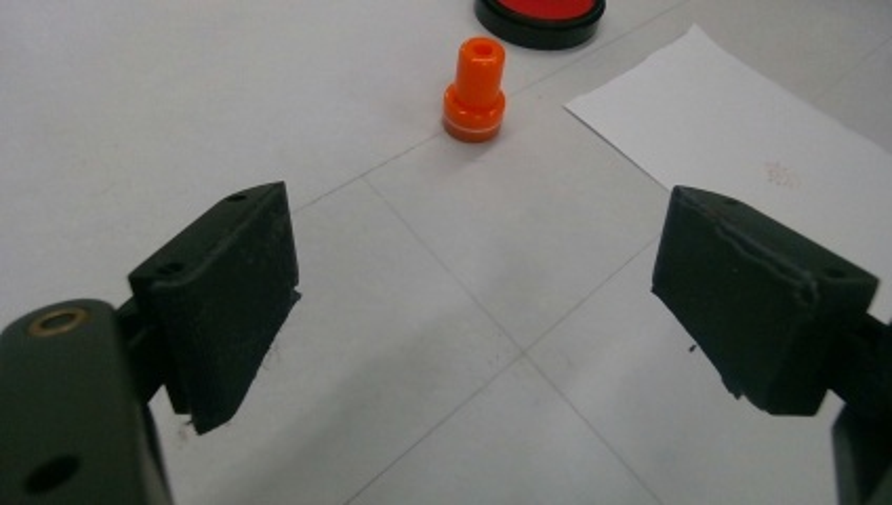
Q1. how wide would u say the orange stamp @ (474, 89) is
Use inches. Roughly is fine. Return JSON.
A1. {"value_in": 1}

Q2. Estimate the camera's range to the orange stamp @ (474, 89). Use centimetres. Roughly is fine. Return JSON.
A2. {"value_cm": 18}

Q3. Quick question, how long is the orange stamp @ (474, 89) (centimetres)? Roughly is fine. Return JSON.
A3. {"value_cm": 4}

